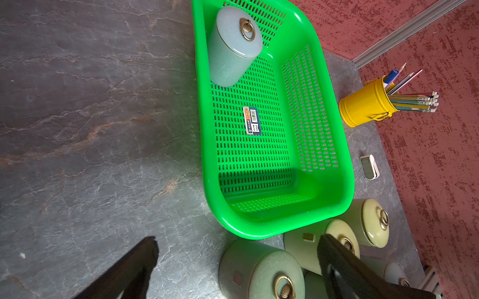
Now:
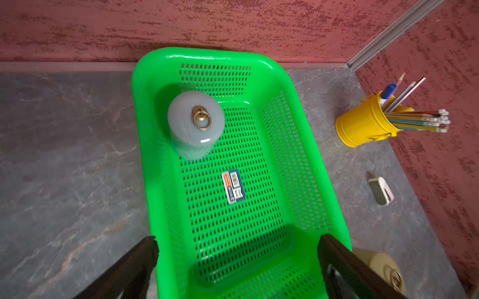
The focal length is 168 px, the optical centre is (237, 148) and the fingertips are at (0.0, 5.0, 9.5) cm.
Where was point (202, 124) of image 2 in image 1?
[247, 35]
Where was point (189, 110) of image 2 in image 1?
[237, 18]
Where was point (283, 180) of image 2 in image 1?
[295, 128]
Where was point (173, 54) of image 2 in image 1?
out of view
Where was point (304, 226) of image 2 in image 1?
[311, 168]
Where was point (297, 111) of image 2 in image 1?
[320, 63]
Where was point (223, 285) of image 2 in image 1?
[236, 198]
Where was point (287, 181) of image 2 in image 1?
[299, 129]
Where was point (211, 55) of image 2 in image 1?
out of view
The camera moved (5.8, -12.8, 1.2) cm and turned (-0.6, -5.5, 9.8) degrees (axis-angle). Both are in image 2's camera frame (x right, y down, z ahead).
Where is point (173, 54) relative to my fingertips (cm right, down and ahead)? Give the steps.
Same point in image 1: out of view, so can't triangulate
Estimated depth ≈ 25.1 cm
Right of the camera ≈ -9.6 cm
Down from the camera ≈ -13.2 cm
From the fingertips = (right, down, depth) − fingertips = (-9.6, -13.2, 25.1) − (0.0, 5.0, 9.5) = (-9.6, -18.2, 15.6) cm
Is that point where the fingertips would close? no
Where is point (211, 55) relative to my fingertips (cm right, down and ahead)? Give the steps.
Same point in image 1: out of view, so can't triangulate
Estimated depth ≈ 27.5 cm
Right of the camera ≈ -4.1 cm
Down from the camera ≈ -14.3 cm
From the fingertips = (right, down, depth) − fingertips = (-4.1, -14.3, 27.5) − (0.0, 5.0, 9.5) = (-4.1, -19.3, 18.0) cm
Is that point where the fingertips would close? no
